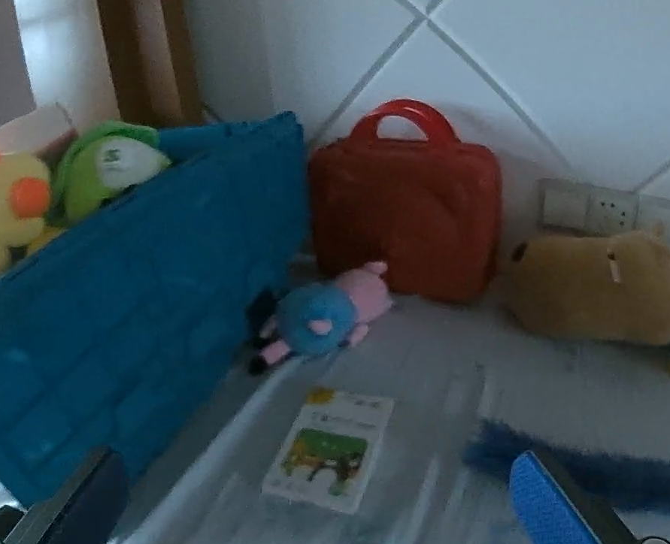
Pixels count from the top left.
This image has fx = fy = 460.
Measured from the camera, the pig plush at (323,313) is 23.4 inches away.
The distance from the camera to the surface at (522,542) is 14.1 inches.
Measured from the camera, the farther of the small card box at (331,452) and the blue crate at (120,283) is the small card box.
The camera's distance to the surface at (284,240) comes out to 25.0 inches.
